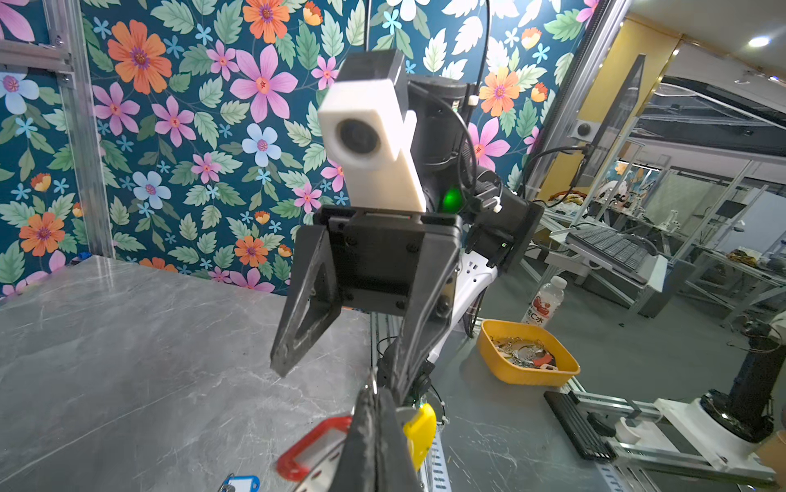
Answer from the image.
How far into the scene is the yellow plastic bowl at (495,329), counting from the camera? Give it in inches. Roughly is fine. About 31 inches
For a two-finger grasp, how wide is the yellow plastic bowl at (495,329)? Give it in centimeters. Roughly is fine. About 26 centimeters
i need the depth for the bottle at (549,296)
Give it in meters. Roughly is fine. About 0.84 meters
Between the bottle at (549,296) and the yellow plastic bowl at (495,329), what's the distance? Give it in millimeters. About 213 millimeters
